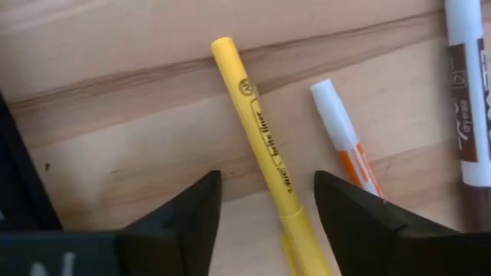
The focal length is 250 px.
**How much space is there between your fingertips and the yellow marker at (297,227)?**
0.021 meters.

